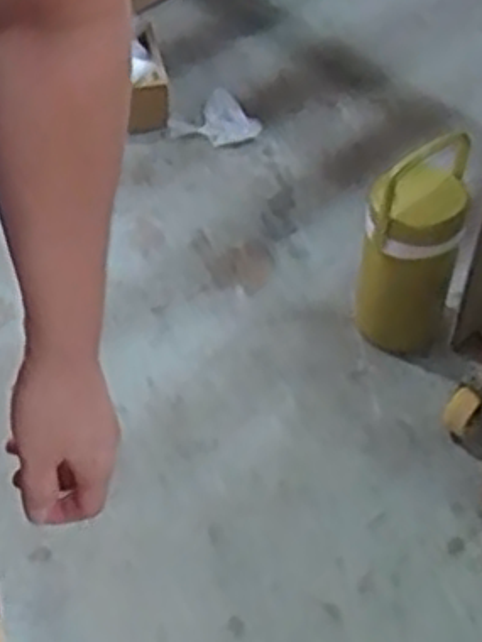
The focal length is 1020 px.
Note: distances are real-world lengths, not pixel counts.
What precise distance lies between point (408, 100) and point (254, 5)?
0.411 metres

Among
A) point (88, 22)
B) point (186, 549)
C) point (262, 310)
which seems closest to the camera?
point (88, 22)

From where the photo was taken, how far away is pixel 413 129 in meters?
1.651

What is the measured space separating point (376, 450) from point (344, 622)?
0.772 ft

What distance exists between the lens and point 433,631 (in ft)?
3.765

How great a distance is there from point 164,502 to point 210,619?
0.154 meters

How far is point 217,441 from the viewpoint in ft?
4.269

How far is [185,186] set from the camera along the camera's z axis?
1.604 meters

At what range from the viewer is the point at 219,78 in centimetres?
172.2

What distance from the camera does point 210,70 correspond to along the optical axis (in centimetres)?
173.5

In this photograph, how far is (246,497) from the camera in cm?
125.7

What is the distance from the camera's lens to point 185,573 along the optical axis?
1191 mm

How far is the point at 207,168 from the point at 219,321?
0.330 metres

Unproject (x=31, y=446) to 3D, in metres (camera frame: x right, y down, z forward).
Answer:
(-0.117, 0.070, 0.564)

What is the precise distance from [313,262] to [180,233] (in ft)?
0.673

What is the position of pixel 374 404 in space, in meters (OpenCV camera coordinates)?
(0.171, 0.108, 1.339)

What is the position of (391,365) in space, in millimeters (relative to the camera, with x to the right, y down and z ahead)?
(197, 59, 1372)

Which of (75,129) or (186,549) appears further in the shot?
(186,549)

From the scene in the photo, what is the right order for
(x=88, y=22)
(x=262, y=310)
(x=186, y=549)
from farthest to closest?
(x=262, y=310), (x=186, y=549), (x=88, y=22)

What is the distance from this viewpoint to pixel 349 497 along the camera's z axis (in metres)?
1.265

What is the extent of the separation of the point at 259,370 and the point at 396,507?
254 millimetres
